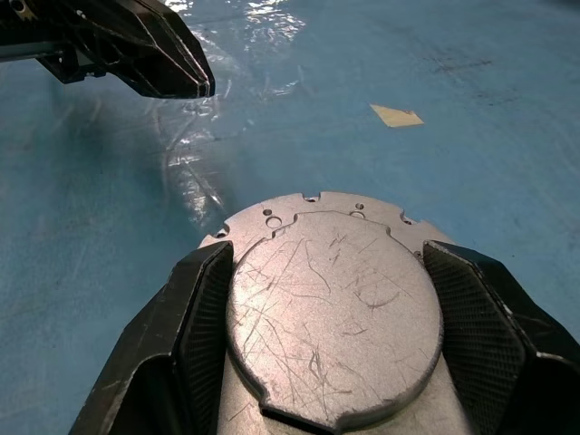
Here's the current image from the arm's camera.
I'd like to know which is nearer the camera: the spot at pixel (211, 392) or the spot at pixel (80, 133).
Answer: The spot at pixel (211, 392).
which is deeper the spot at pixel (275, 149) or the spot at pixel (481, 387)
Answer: The spot at pixel (275, 149).
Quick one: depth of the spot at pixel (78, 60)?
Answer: 15.1 cm.
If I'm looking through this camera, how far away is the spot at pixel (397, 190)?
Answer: 18.9 cm.
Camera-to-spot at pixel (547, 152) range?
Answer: 21.1 cm.
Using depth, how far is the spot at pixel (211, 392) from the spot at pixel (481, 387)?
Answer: 5.4 cm.
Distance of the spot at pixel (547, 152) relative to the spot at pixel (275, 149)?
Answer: 16.1 cm.
